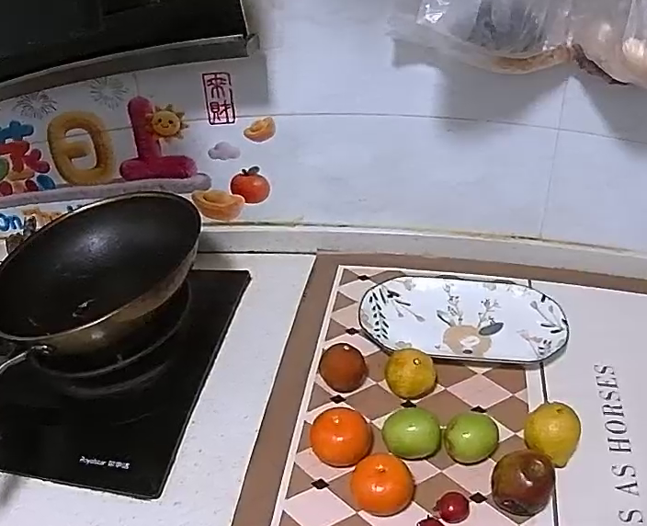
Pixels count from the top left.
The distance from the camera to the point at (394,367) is 64 cm.
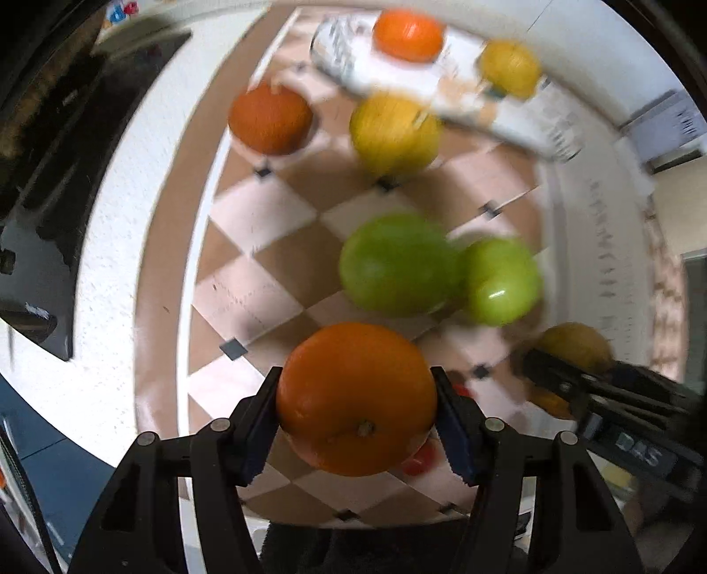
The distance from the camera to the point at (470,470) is 6 cm.
